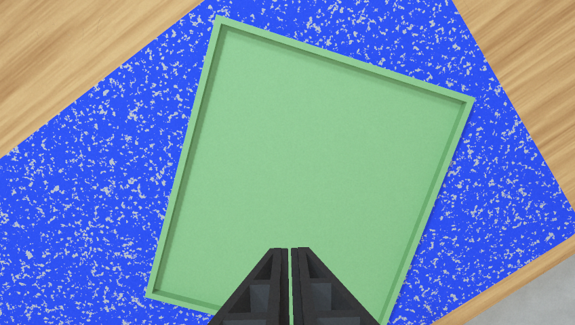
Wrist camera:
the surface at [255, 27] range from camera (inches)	12.5
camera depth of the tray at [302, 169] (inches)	13.9
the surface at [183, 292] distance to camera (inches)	14.7
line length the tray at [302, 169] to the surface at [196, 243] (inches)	5.5
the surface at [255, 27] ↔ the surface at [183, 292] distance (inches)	11.4
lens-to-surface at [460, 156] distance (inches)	14.0
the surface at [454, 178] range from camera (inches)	14.2
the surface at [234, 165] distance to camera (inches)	13.8
